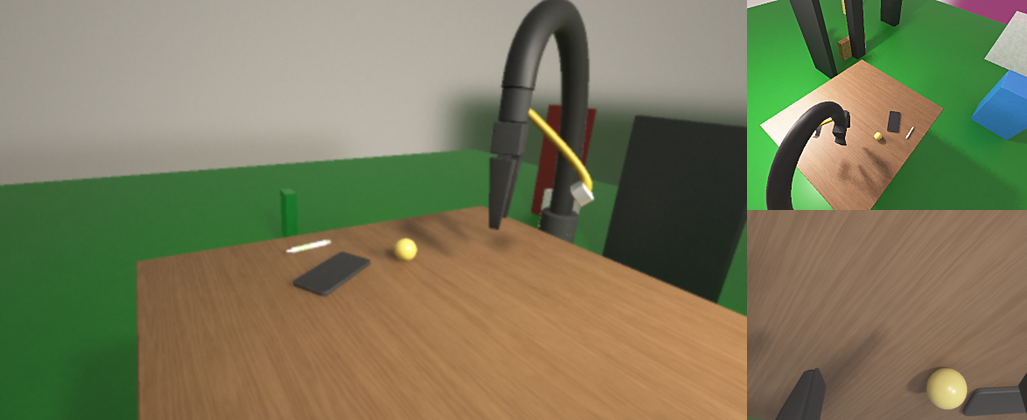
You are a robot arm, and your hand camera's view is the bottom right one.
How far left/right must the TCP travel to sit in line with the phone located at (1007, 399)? It's 13 cm to the right.
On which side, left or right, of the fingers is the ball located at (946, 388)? Confirmed: right.
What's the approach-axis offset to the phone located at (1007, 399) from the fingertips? 10 cm or so.
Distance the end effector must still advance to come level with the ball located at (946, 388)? 7 cm in the pointing direction.
